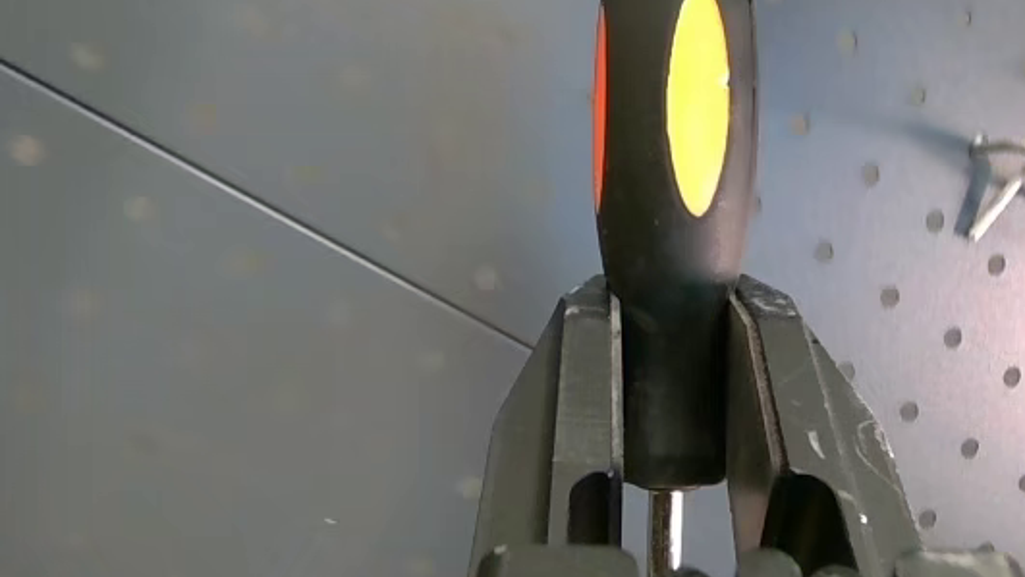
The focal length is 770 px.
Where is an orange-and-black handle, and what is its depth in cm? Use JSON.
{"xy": [676, 35], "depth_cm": 11.0}
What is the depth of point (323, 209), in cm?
17.7
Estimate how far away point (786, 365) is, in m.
0.098
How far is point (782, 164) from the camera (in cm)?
20.0
